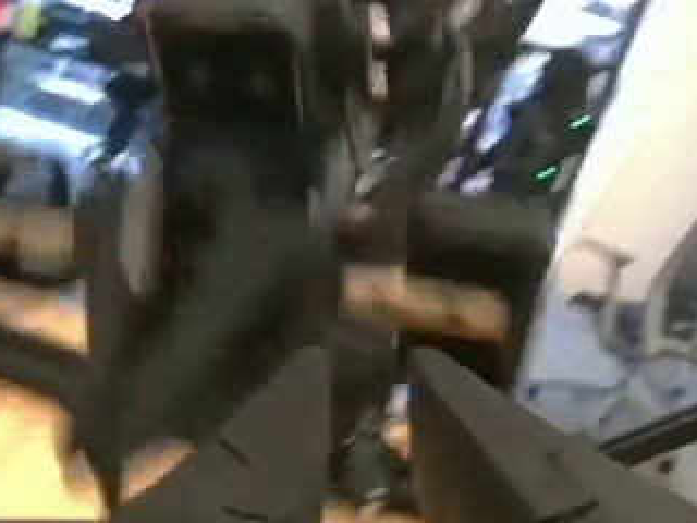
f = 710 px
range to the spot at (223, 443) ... 7 centimetres
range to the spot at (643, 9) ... 375 centimetres
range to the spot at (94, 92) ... 384 centimetres
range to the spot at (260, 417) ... 8 centimetres
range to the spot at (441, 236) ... 19 centimetres
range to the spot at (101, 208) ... 19 centimetres
